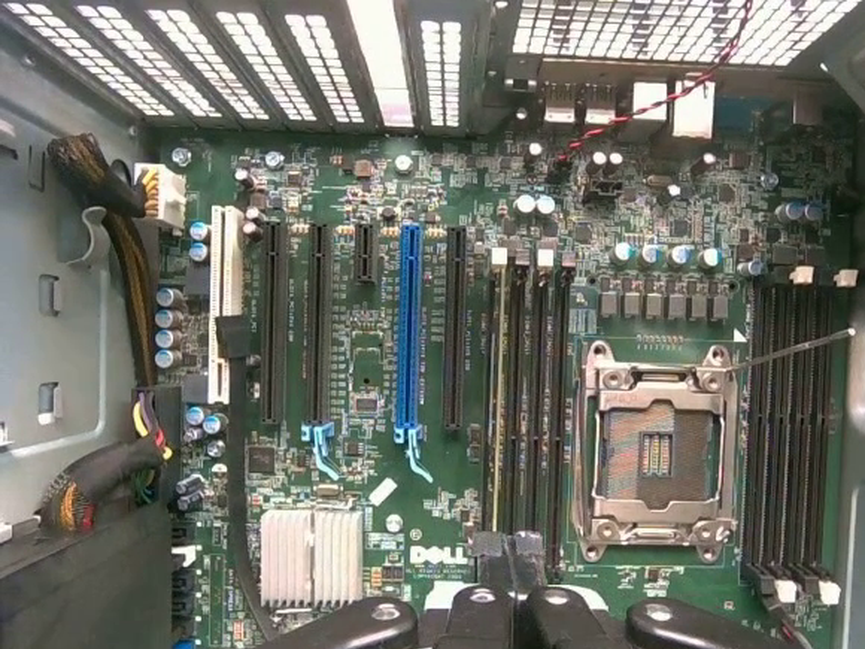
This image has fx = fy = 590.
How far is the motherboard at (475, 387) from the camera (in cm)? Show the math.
Physical size ~ 31.1 cm
Opposite edges: (183, 392), (843, 381)
Size in the image = sqrt((843 - 183)**2 + (392 - 381)**2) = 660 px
Depth = focal length * physical size / size in the image = 590 * 31.1 / 660 = 27.8 cm
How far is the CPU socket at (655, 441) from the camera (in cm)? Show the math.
Physical size ~ 8.4 cm
Opposite edges: (654, 544), (656, 364)
Size in the image = sqrt((656 - 654)**2 + (544 - 364)**2) = 180 px
Depth = focal length * physical size / size in the image = 590 * 8.4 / 180 = 27.5 cm
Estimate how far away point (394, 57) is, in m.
0.200
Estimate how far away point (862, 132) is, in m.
0.274
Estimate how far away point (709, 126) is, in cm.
24.5
